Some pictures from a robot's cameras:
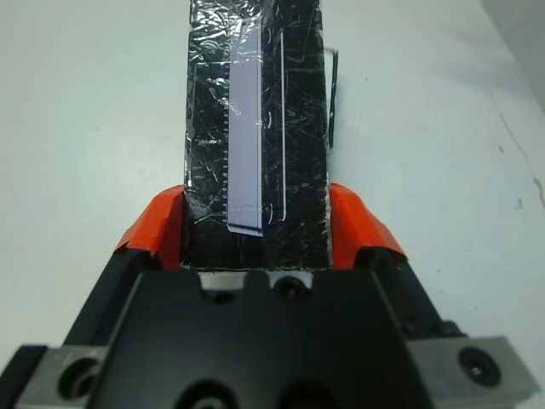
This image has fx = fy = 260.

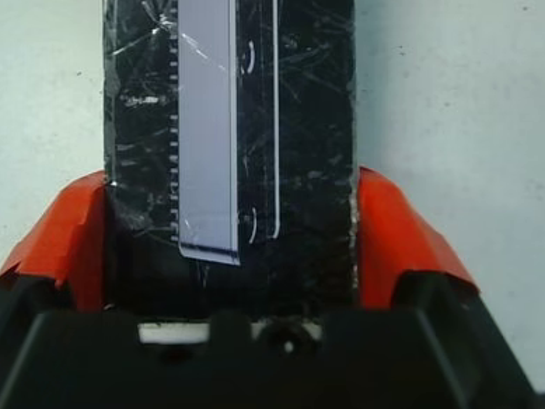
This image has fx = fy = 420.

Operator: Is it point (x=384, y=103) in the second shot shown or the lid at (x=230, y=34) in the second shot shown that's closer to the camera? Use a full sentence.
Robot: Measured from the camera, the closer of point (x=384, y=103) in the second shot shown and the lid at (x=230, y=34) in the second shot shown is the lid at (x=230, y=34) in the second shot shown.
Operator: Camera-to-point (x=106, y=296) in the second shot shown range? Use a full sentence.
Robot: Point (x=106, y=296) in the second shot shown lies at roughly 10.0 centimeters from the camera.
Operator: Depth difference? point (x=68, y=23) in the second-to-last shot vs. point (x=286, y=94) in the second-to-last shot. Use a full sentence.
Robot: How much farther point (x=68, y=23) in the second-to-last shot is than point (x=286, y=94) in the second-to-last shot from the camera: 8.3 centimeters.
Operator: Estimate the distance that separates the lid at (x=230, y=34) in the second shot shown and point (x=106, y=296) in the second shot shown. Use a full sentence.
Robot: The segment joining the lid at (x=230, y=34) in the second shot shown and point (x=106, y=296) in the second shot shown has a length of 7.1 centimeters.
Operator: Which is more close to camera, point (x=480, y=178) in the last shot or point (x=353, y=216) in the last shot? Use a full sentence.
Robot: Between point (x=480, y=178) in the last shot and point (x=353, y=216) in the last shot, the one closer to the camera is point (x=353, y=216) in the last shot.
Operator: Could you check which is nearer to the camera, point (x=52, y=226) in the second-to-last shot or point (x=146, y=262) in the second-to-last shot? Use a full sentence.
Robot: Looking at point (x=52, y=226) in the second-to-last shot and point (x=146, y=262) in the second-to-last shot, what sits nearer the lens is point (x=146, y=262) in the second-to-last shot.
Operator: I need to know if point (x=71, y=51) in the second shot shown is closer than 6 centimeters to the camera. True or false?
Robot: false
